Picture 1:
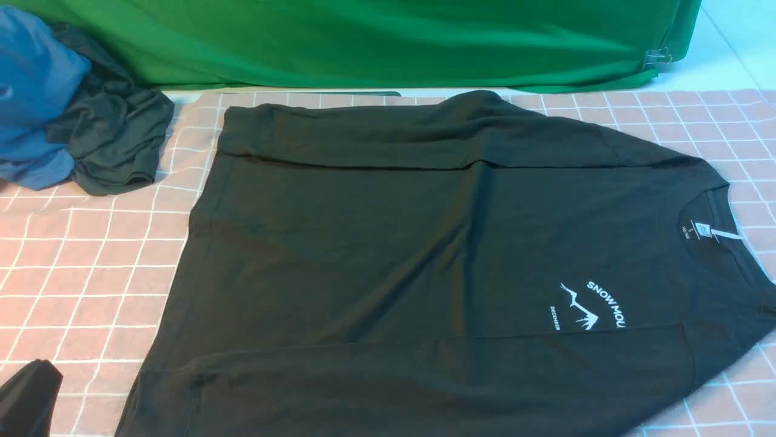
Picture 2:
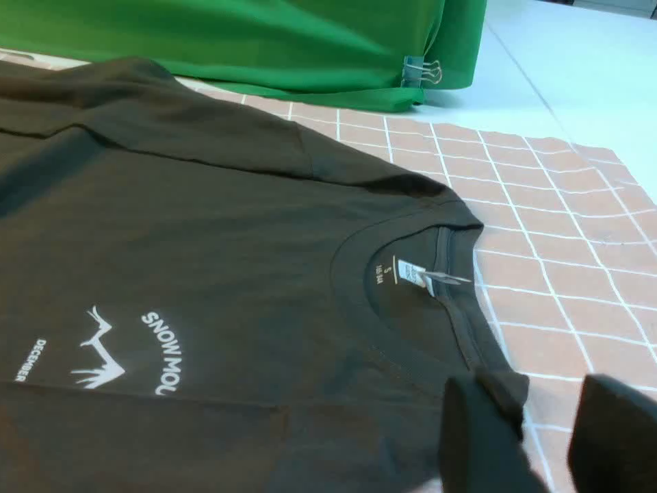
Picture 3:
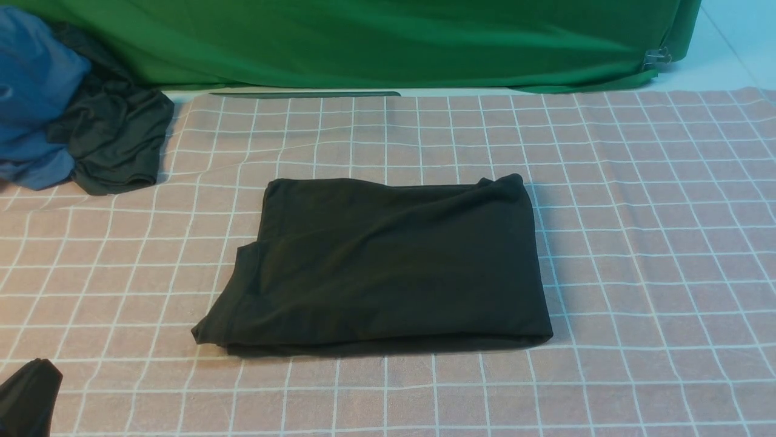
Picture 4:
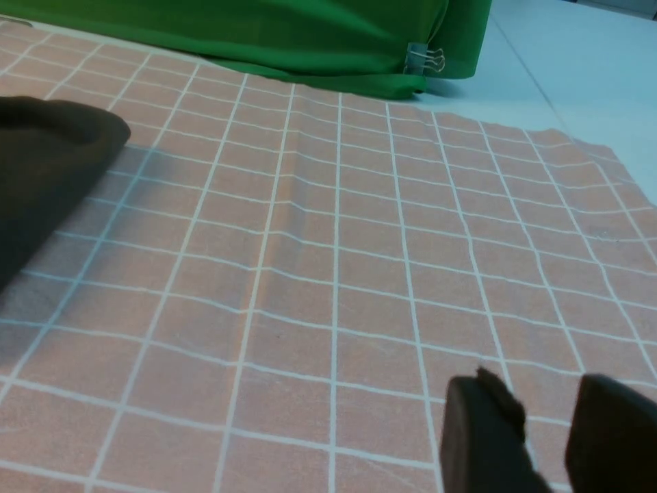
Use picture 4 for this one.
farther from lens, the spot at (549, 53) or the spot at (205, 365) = The spot at (549, 53).
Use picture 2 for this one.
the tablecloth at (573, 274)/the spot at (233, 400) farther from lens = The tablecloth at (573, 274).
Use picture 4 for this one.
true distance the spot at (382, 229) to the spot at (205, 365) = 17.7 centimeters.
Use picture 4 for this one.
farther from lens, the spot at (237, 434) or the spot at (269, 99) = The spot at (269, 99).
